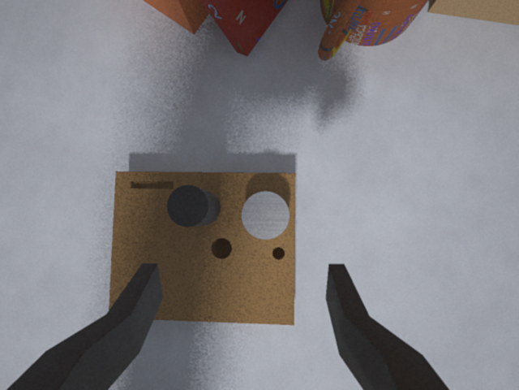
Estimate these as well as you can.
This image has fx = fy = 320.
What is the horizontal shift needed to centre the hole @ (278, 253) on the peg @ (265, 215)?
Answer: 29 mm
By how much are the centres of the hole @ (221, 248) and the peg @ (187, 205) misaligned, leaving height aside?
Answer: 33 mm
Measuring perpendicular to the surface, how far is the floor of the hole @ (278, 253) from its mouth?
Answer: 12 mm
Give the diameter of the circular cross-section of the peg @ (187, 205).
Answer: 26 mm
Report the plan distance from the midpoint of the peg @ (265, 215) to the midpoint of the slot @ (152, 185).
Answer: 90 mm
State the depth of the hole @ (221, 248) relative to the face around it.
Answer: 17 mm
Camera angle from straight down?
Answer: 5 deg
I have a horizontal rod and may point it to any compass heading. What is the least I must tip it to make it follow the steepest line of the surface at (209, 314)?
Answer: 0 deg
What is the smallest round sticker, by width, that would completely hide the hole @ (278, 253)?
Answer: 9 mm
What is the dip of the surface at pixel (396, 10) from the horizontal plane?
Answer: 89 deg
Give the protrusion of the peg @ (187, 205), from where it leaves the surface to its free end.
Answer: 42 mm
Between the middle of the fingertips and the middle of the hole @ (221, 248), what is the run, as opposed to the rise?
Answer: 28 mm
